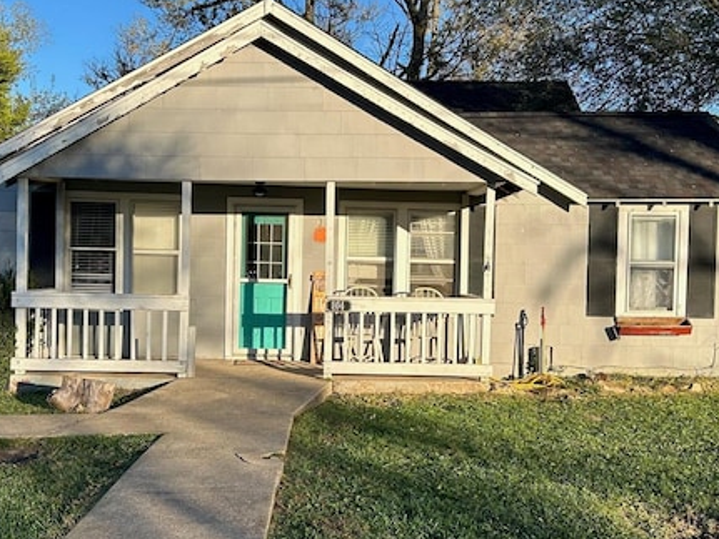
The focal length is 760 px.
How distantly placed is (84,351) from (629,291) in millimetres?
7388

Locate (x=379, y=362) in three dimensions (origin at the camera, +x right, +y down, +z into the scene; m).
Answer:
(0.24, 1.15, 9.32)

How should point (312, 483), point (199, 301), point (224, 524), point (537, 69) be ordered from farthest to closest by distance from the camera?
point (537, 69), point (199, 301), point (312, 483), point (224, 524)

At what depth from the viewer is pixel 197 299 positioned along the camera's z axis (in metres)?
10.8

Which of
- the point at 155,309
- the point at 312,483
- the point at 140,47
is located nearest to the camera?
the point at 312,483

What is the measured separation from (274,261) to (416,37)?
14.6m

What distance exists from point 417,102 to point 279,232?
289 cm

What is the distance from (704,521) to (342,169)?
5652 mm

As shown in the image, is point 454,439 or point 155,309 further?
point 155,309

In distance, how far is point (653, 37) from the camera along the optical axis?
1545 centimetres

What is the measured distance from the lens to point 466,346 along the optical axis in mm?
9663

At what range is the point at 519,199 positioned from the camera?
10.8 m

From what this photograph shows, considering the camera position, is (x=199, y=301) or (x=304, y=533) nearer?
(x=304, y=533)

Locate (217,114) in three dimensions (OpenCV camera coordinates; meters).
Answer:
(-1.72, -1.88, 9.15)

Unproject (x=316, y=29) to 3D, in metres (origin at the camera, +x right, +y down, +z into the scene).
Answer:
(-0.53, -2.91, 9.25)

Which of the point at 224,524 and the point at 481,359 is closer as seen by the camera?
the point at 224,524

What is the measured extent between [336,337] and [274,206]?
7.37 ft

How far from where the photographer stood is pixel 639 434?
745 cm

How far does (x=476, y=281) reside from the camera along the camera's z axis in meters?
10.6

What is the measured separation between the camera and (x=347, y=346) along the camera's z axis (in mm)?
9299

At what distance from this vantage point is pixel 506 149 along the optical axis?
917 centimetres

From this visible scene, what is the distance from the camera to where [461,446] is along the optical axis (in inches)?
266

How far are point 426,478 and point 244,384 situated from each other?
3.62m
